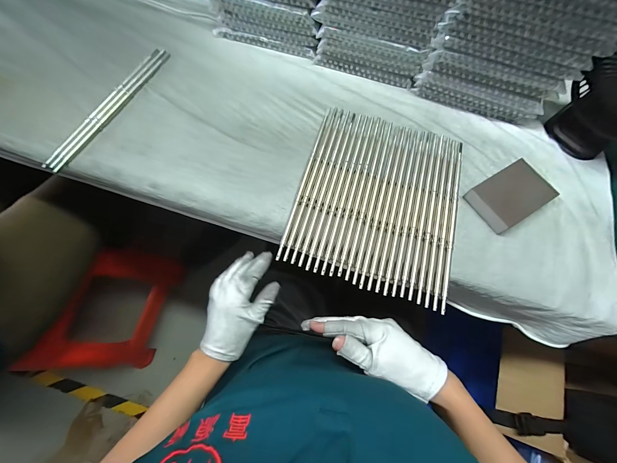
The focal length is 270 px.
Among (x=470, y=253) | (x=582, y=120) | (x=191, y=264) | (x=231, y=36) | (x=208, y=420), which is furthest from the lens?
(x=191, y=264)

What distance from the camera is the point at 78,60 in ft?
1.439

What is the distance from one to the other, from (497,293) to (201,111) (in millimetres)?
491

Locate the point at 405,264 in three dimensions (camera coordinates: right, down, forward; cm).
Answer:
(12.3, 4.2, 33.7)

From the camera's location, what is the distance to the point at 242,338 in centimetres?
35.5

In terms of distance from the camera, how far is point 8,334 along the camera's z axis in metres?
0.479

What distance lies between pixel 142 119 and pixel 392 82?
0.409m

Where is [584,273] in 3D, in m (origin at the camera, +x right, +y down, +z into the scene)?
(0.356, 0.053, 0.344)

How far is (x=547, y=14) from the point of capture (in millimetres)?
304

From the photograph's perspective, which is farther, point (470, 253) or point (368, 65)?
point (368, 65)

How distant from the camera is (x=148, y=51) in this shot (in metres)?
0.464

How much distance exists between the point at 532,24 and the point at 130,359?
1.257 m

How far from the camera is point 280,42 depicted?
470 millimetres

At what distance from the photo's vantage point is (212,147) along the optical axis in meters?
0.395

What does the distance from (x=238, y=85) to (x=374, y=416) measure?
19.09 inches

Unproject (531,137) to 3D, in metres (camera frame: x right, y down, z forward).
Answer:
(0.350, -0.147, 0.419)

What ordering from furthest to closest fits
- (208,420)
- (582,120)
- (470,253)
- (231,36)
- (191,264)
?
(191,264), (231,36), (582,120), (470,253), (208,420)

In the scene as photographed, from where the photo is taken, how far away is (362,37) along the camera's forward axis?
409 millimetres

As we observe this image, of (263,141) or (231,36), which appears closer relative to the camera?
(263,141)

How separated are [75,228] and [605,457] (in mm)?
1040

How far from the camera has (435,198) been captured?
14.74 inches

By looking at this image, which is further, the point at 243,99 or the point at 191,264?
the point at 191,264
